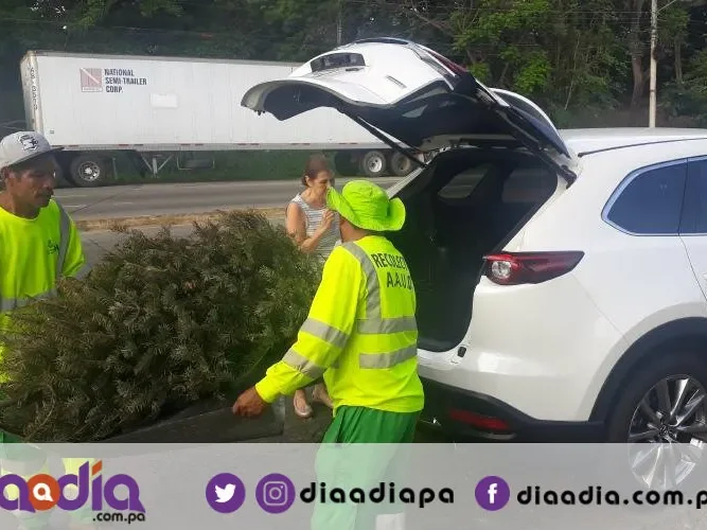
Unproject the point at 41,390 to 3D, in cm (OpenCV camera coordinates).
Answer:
(-123, 49, 263)

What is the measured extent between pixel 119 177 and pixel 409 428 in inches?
836

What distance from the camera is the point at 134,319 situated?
2.79 meters

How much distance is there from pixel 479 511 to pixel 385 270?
64.6 inches

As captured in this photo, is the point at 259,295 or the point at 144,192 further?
the point at 144,192

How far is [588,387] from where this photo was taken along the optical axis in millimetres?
2983

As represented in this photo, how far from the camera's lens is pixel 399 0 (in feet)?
93.1

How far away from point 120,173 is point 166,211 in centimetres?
963

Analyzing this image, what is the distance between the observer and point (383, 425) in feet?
8.58

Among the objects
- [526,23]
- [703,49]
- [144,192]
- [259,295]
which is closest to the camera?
[259,295]

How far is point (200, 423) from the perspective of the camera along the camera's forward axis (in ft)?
8.95

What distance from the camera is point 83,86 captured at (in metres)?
20.3

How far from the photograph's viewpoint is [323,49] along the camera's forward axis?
29084mm

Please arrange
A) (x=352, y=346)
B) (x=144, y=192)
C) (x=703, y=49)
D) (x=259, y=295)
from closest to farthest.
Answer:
(x=352, y=346) < (x=259, y=295) < (x=144, y=192) < (x=703, y=49)

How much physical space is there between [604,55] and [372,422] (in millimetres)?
30297

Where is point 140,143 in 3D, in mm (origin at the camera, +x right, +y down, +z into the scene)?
(-6741, -3840, 21295)

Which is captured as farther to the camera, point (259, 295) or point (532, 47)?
point (532, 47)

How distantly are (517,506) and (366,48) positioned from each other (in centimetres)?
238

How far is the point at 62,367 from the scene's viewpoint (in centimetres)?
263

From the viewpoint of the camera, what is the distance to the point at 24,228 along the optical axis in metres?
3.06

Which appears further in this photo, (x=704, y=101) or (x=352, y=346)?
(x=704, y=101)

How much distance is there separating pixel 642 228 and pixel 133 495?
9.29 ft

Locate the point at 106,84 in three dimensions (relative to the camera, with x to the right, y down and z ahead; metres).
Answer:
(-7.59, -5.56, 20.66)
